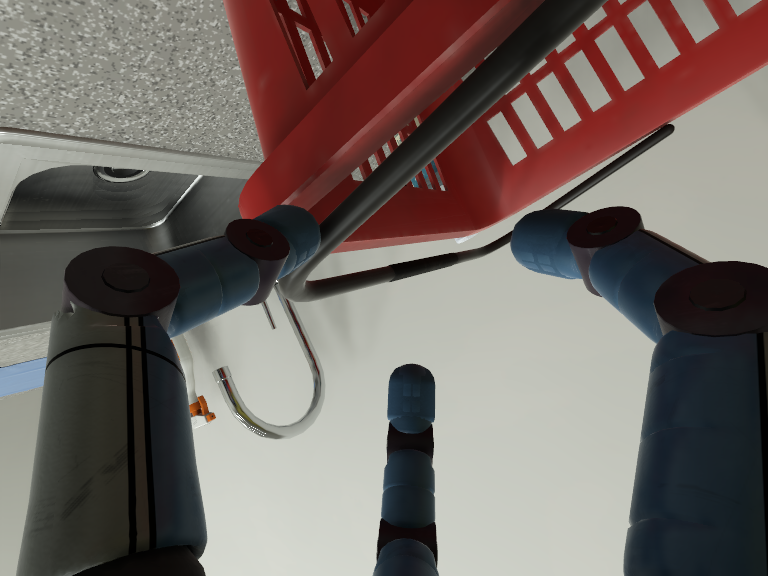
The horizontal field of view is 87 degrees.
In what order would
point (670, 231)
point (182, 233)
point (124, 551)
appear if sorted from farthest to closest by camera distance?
point (182, 233)
point (670, 231)
point (124, 551)

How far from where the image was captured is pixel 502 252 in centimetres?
63.7

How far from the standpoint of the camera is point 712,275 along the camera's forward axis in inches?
2.72

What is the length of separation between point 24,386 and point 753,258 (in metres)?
1.405

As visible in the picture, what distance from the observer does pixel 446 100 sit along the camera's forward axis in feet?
0.330

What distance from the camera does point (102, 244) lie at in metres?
0.807

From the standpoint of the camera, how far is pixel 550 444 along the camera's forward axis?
2.106 feet

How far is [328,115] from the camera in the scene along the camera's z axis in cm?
11.9

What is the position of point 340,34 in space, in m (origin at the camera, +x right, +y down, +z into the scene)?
(-0.014, -0.083, 0.132)

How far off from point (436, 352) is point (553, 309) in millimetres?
217

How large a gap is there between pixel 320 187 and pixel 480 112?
0.056 meters

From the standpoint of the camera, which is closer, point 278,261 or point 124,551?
point 124,551

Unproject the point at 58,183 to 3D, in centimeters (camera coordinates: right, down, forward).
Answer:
(-51.9, -16.7, 64.5)

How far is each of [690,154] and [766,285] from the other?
560 millimetres

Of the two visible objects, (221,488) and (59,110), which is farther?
(221,488)

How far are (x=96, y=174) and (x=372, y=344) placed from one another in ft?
1.826

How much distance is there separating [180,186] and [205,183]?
51mm

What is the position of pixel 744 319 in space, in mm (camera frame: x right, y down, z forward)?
(54, 5, 61)

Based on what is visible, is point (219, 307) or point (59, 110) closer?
point (219, 307)

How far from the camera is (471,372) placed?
0.697 metres

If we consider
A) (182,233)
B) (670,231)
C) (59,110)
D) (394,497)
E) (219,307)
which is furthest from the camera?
(182,233)

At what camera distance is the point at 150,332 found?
2.60 inches

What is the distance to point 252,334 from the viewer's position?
100.0 centimetres
